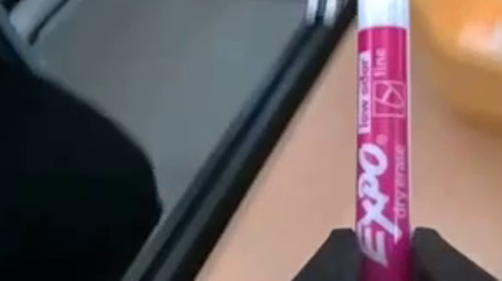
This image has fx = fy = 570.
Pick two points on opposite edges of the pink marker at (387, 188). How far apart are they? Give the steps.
Actual span ~ 1.1 cm
Opposite edges: (357, 188), (410, 188)
Span in the image = 410 - 357 = 53 px
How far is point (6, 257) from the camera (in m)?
0.509
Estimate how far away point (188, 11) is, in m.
1.676
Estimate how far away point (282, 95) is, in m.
0.286
